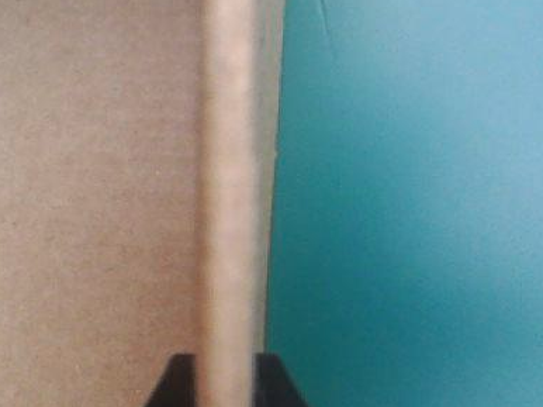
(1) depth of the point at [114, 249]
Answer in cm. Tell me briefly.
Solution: Maybe 15.8 cm.
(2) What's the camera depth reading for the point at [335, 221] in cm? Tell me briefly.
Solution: It's 15.7 cm away.
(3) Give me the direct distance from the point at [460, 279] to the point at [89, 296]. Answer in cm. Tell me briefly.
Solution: 8.4 cm or so.
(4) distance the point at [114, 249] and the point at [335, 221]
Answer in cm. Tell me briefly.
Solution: It's about 5.1 cm.
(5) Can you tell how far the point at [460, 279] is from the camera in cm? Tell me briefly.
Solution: The camera is 15.5 cm from the point at [460, 279].
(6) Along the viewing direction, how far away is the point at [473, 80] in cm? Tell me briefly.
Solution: Looks like 15.1 cm.
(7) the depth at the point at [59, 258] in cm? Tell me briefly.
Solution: I'd estimate 15.9 cm.
